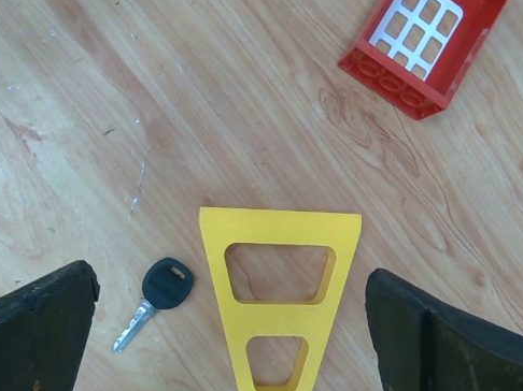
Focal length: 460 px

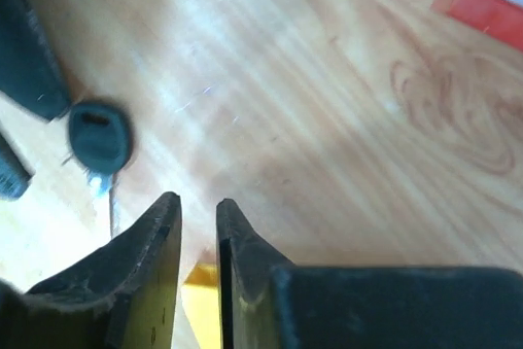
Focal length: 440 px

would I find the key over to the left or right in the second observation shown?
left

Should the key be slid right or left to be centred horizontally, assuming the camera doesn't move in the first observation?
right

